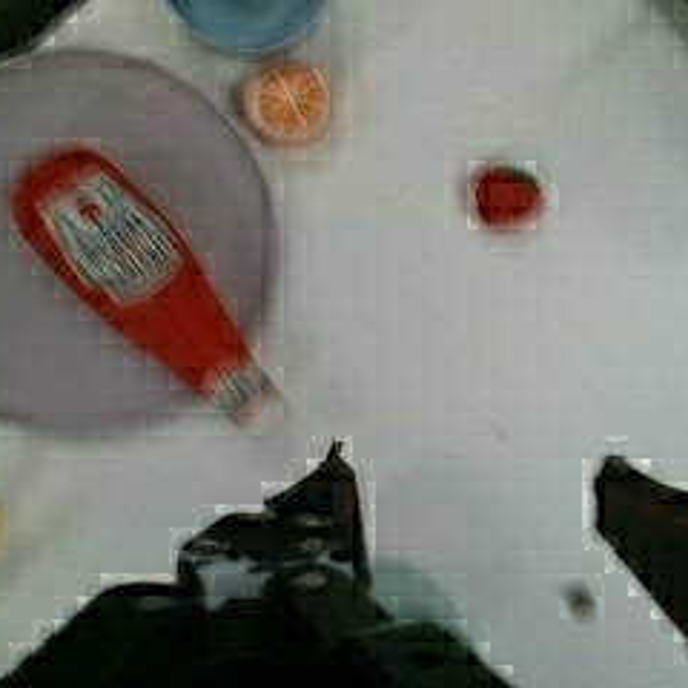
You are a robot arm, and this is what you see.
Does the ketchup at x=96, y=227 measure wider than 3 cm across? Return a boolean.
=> True
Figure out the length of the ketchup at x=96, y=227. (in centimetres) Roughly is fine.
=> 20
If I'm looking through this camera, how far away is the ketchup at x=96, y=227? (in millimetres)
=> 533
